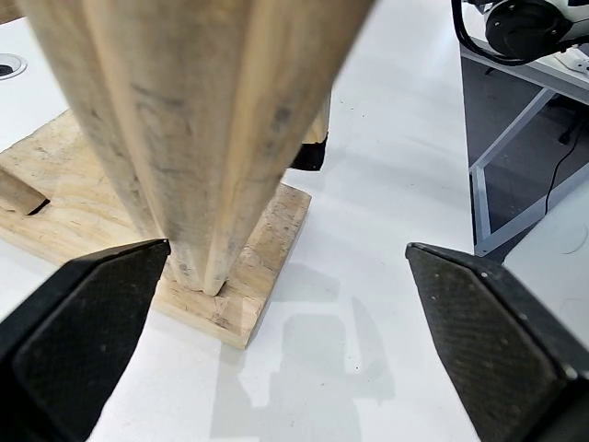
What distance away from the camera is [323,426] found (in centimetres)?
17.7

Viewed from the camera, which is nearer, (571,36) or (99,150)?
(99,150)

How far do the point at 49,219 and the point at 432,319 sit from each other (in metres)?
0.226

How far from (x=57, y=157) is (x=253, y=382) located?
0.684 ft

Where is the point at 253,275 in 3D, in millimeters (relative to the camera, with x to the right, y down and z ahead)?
(-29, 29, 198)

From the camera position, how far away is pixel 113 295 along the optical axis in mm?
71

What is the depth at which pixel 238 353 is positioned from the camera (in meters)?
0.189

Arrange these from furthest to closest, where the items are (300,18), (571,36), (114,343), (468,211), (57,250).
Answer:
(468,211), (571,36), (57,250), (114,343), (300,18)

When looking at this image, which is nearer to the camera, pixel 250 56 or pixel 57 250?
pixel 250 56

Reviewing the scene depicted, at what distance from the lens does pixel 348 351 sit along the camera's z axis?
8.14 inches

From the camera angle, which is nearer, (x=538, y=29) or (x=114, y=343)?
(x=114, y=343)

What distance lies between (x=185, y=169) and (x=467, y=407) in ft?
0.297

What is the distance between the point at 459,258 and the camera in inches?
2.88

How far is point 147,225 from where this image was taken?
0.103 metres

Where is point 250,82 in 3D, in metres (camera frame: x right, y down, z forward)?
(-0.008, -0.030, 0.054)

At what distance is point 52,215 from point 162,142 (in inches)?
6.88

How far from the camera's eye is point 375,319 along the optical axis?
22.5cm

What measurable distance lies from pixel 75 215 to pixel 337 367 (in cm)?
20.5

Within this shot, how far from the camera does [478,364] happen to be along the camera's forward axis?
0.208 feet

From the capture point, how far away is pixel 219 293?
0.186 metres

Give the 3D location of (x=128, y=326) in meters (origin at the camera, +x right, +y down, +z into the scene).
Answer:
(-0.045, 0.025, 0.077)

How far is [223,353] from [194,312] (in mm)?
35

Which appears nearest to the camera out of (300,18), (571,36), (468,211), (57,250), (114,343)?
(300,18)
